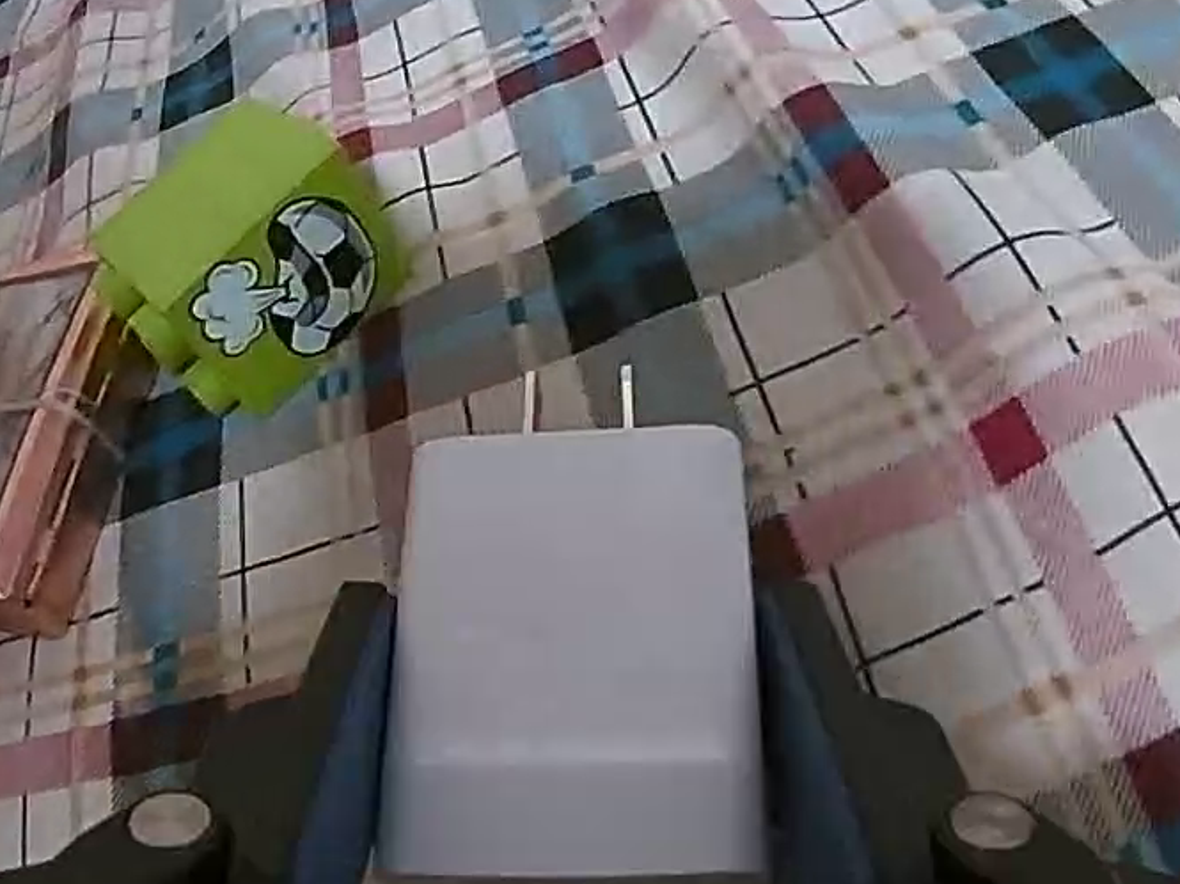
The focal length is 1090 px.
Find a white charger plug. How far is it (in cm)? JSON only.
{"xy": [568, 529], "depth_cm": 11.5}
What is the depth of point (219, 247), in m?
0.158
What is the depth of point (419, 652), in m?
0.107
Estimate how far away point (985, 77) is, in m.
0.161
